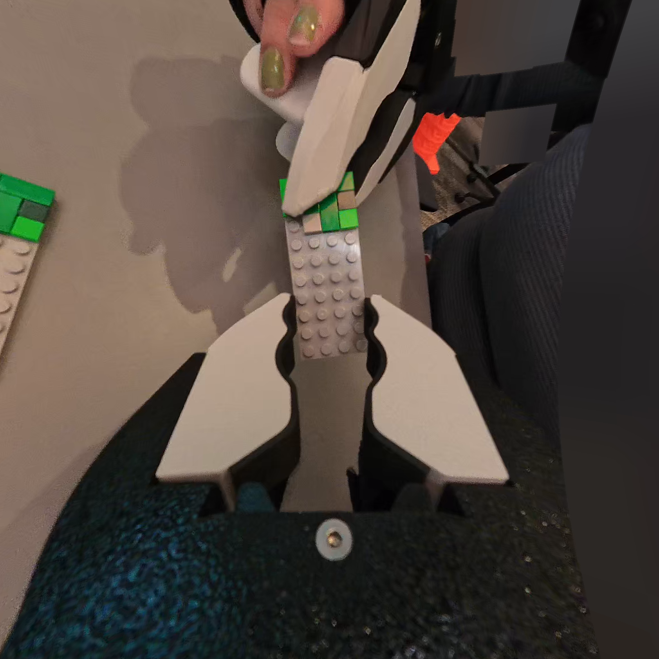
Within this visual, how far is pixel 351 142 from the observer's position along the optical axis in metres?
0.12

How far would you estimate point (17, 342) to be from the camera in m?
0.12

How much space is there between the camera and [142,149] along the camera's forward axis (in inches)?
6.49

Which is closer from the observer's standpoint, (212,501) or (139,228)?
(212,501)

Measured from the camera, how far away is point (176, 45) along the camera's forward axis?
0.19 m

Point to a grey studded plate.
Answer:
(327, 290)

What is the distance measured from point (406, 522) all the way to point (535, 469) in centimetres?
3.2

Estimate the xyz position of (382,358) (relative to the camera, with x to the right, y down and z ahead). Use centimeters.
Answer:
(1.6, 0.9, 9.4)

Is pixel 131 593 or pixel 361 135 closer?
pixel 131 593

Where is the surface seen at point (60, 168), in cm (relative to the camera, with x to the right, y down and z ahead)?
(-12.0, -7.2, 13.9)

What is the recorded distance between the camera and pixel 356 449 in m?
0.21

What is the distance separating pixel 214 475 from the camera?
63 millimetres

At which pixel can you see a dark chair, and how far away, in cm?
(504, 290), 24.3 cm

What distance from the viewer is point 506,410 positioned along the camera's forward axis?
7.7 cm

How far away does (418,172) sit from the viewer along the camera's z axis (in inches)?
18.91

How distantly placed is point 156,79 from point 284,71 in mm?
116

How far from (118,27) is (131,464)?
0.24 metres

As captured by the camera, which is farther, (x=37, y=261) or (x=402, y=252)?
(x=402, y=252)

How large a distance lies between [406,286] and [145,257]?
0.21 meters
